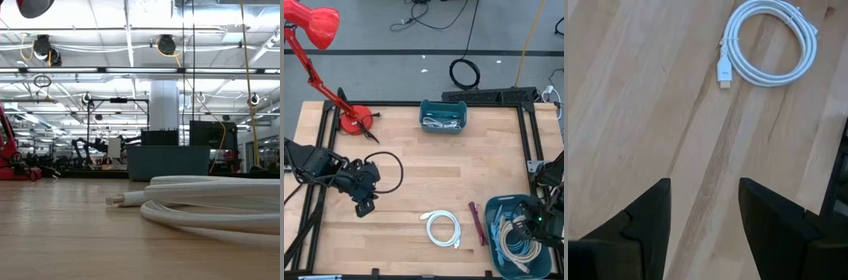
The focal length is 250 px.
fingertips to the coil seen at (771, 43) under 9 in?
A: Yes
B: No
B
